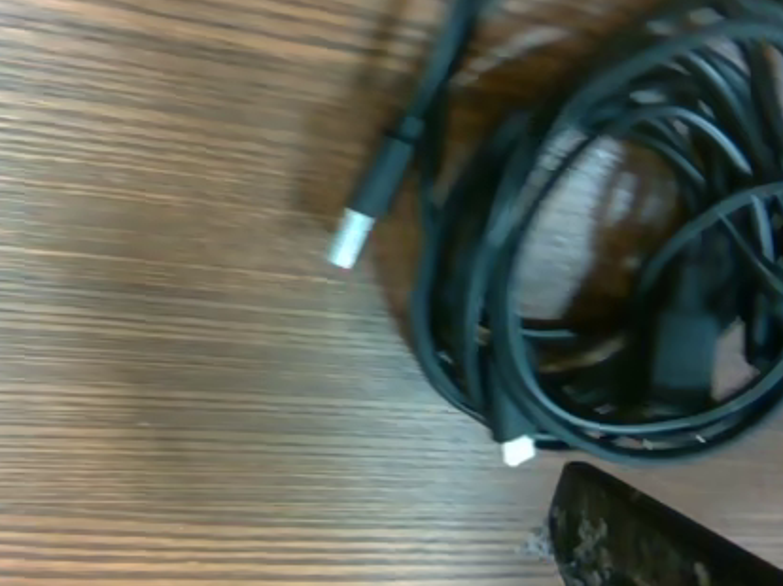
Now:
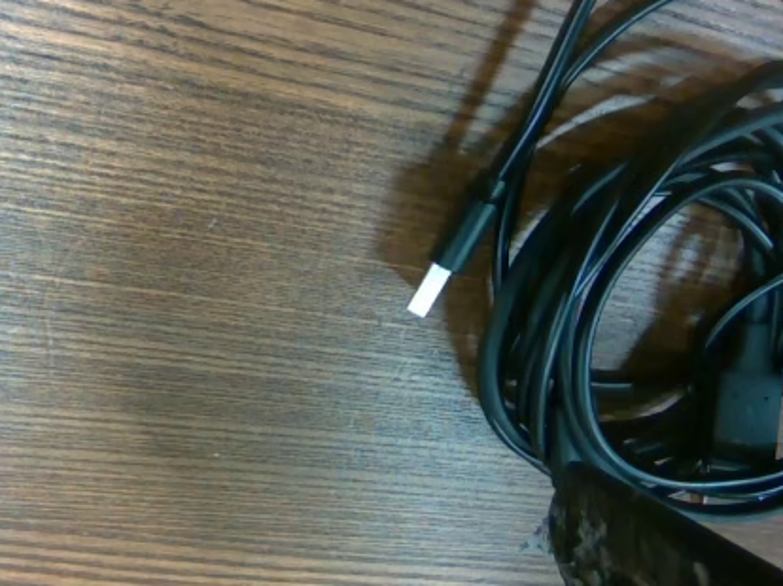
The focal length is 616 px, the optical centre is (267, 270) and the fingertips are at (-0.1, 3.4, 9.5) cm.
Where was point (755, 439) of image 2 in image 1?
[692, 379]
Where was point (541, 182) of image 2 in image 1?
[465, 121]
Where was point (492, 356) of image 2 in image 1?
[420, 309]
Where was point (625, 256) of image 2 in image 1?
[547, 198]
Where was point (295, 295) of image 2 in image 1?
[215, 252]
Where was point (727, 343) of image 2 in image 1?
[663, 285]
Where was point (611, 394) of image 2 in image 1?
[554, 343]
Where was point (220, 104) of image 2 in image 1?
[112, 48]
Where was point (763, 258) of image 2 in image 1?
[695, 194]
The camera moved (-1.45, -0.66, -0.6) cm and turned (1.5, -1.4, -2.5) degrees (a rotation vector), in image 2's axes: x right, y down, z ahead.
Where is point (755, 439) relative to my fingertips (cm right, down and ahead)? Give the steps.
Same point in image 1: (692, 379)
Lens distortion: small
Corrected for the turn = (692, 379) rotated by (-1.5, 1.4, 2.5) degrees = (711, 417)
Shift in x = 711 - 755 = -44 px
Pixels from centre = 711 - 267 = 444 px
Depth = (focal length * move right - pixels from centre * move ahead) / shift = (616 * (-1.45) - 444 * (-0.6)) / (-44) = (-893.2 - (-266.4)) / (-44) = -626.8 / (-44) = 14.2 cm
Right of the camera: about 11.4 cm
Down from the camera: about 4.0 cm
Offset = (right, down, depth) - fingertips = (11.4, 4.0, 14.2) - (-0.1, 3.4, 9.5) = (11.5, 0.6, 4.7) cm
Between the fingers? no
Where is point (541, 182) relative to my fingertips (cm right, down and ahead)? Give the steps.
Same point in image 1: (465, 121)
Lens distortion: small
Corrected for the turn = (465, 121) rotated by (-1.5, 1.4, 2.5) degrees = (487, 146)
Shift in x = 487 - 541 = -54 px
Pixels from centre = 487 - 267 = 220 px
Depth = (focal length * move right - pixels from centre * move ahead) / shift = (616 * (-1.45) - 220 * (-0.6)) / (-54) = (-893.2 - (-132)) / (-54) = -761.2 / (-54) = 14.1 cm
Right of the camera = (x - centre x) * depth / focal length = (541 - 267) * 14.1 / 616 = 6.3 cm
Down from the camera = (y - centre y) * depth / focal length = (182 - 270) * 14.1 / 616 = -2.0 cm
Offset = (right, down, depth) - fingertips = (6.3, -2.0, 14.1) - (-0.1, 3.4, 9.5) = (6.4, -5.4, 4.6) cm
Between the fingers? no
